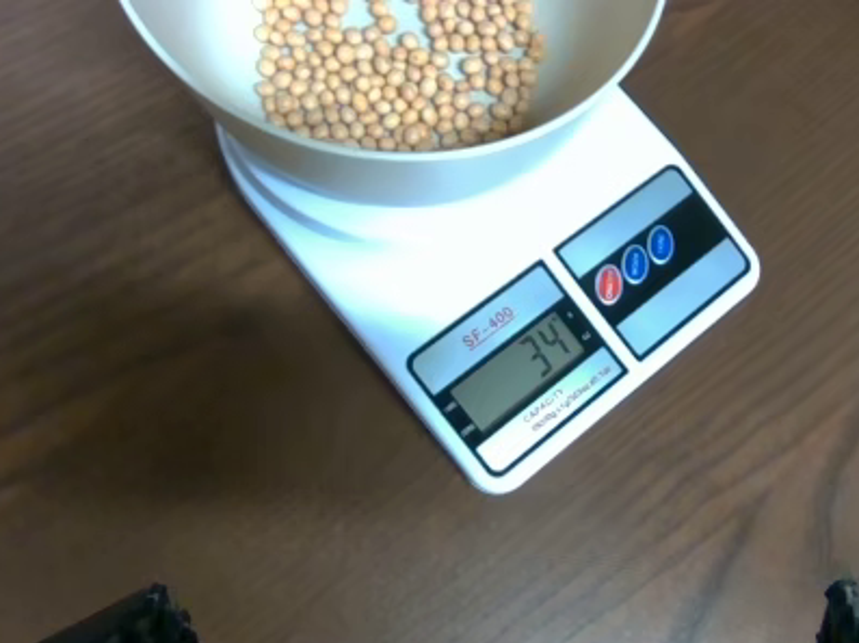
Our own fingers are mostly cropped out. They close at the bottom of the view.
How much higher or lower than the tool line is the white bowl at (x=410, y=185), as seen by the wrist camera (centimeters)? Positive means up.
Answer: 3.4
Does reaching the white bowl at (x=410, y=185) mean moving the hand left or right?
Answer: left
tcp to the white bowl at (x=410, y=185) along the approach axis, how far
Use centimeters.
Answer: 14.5
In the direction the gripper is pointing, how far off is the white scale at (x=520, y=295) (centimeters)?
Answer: 19.1
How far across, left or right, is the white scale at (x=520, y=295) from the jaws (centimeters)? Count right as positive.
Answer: 0.4
